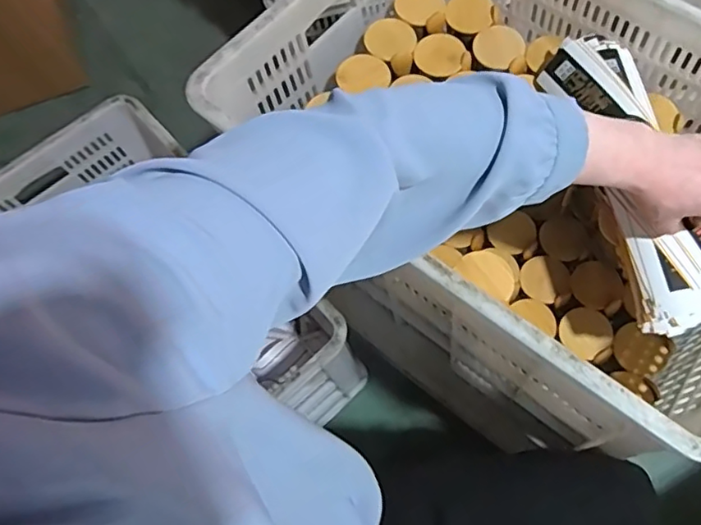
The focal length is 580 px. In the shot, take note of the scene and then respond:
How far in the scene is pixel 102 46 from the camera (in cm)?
175.3

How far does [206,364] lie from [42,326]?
0.233 ft

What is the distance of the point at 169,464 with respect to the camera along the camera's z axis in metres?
0.22

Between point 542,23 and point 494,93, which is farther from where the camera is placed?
point 542,23

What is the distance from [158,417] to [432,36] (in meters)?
0.64

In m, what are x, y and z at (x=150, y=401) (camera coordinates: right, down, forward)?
(-0.069, 0.049, 0.226)

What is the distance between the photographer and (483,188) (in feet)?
1.26

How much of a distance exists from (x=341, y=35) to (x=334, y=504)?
1.836 ft

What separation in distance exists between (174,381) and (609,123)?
14.59 inches

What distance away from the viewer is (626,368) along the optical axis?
2.186ft

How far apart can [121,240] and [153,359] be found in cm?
4.5

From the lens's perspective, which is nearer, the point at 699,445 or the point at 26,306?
the point at 26,306

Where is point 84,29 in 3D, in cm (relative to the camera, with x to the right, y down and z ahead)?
(-72.0, -65.6, 173.8)

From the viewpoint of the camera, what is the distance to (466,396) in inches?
40.34

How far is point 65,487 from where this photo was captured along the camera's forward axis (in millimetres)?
199

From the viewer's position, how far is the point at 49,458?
191 mm

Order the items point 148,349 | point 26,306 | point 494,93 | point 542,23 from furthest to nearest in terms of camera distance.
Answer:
point 542,23
point 494,93
point 148,349
point 26,306

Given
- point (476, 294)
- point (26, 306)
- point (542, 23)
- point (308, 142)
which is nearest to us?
point (26, 306)

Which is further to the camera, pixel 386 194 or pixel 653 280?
pixel 653 280

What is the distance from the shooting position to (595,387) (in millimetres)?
454

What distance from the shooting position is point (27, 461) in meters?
0.19

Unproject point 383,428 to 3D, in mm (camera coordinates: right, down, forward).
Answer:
(73, 317, 1139)

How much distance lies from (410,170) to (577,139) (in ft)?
0.48
